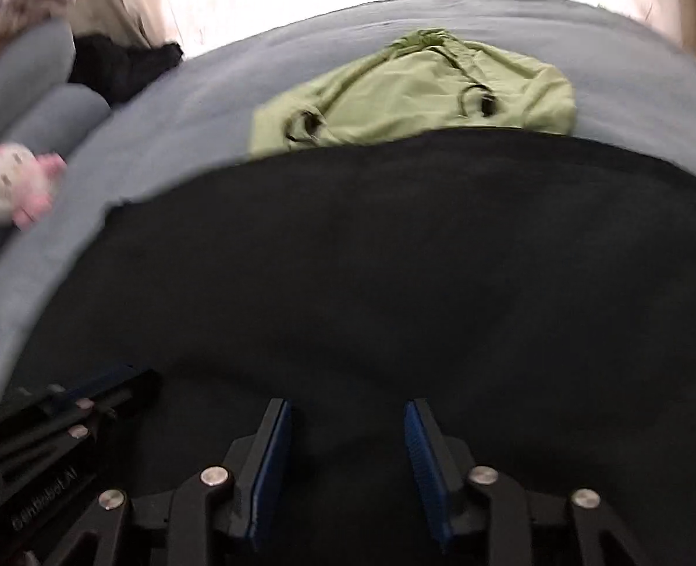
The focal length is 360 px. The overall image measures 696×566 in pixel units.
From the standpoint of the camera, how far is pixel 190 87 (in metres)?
0.575

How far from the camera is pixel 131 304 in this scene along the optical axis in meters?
0.170

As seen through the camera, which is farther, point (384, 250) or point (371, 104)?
point (371, 104)

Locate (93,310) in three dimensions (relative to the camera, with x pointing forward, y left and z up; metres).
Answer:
(0.182, 0.162, -0.014)

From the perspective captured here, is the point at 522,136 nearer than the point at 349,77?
Yes

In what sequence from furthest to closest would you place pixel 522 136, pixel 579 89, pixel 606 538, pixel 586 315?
1. pixel 579 89
2. pixel 522 136
3. pixel 586 315
4. pixel 606 538

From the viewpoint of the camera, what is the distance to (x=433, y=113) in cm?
21.1

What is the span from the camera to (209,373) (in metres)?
0.130

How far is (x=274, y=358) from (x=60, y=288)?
9.24 inches

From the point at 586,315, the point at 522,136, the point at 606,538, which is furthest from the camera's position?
the point at 522,136

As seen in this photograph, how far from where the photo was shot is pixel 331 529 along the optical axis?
0.087 m

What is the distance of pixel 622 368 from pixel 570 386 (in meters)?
0.022

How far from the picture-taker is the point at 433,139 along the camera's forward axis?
17.5 centimetres

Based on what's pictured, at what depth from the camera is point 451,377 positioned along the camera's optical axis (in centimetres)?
10.6

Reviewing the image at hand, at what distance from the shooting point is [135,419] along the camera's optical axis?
5.00 inches

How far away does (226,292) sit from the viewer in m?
0.149

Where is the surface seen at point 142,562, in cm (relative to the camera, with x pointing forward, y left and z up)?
(4.7, 4.4, -5.8)

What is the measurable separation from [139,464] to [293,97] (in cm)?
31.3

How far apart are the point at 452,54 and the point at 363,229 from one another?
303 mm

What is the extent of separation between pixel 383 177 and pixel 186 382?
0.127 metres

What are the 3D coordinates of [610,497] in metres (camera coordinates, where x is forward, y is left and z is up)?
(0.070, -0.081, -0.063)

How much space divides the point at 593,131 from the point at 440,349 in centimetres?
22.8
